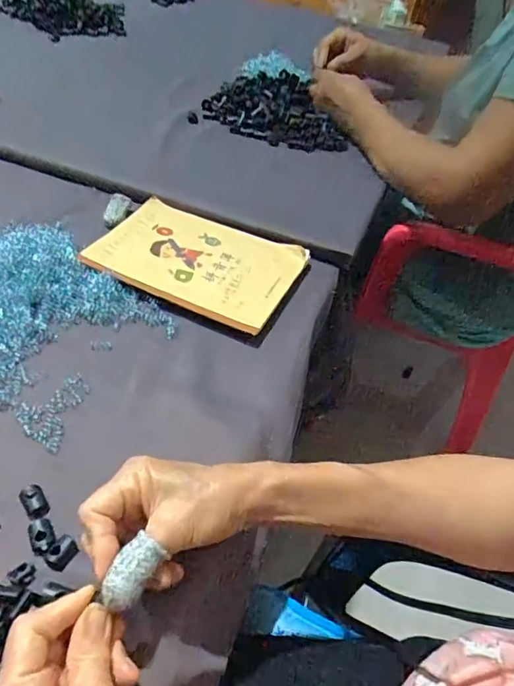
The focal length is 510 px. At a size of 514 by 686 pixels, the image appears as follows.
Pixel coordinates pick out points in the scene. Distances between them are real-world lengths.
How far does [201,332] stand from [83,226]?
29.8cm

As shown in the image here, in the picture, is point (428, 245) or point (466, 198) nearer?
point (466, 198)

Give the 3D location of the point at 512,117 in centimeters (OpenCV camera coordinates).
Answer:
(26.9, -23.7, 53.6)

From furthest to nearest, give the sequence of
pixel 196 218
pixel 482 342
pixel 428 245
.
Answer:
1. pixel 482 342
2. pixel 428 245
3. pixel 196 218

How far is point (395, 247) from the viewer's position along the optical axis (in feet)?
2.328

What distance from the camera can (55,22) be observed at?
96.8cm

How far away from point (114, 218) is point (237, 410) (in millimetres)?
295

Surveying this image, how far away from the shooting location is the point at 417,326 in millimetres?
790

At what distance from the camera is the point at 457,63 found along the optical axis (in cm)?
96.4

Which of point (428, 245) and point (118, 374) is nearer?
point (118, 374)

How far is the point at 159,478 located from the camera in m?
0.317

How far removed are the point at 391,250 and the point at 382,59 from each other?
1.197 feet

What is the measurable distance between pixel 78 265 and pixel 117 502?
0.295 m

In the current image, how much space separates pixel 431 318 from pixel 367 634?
1.472 ft

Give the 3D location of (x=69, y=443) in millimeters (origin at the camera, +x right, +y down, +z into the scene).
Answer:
(-148, 79, 403)

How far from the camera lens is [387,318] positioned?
2.599 feet

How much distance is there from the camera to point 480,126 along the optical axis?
0.568 m

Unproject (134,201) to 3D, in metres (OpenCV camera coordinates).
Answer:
(-0.152, -0.176, 0.635)

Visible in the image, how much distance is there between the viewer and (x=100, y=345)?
47.7 cm

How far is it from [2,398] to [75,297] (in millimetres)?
123

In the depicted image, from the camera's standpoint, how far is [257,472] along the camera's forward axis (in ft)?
1.103

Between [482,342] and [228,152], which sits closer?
[482,342]

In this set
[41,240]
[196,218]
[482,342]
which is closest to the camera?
[41,240]
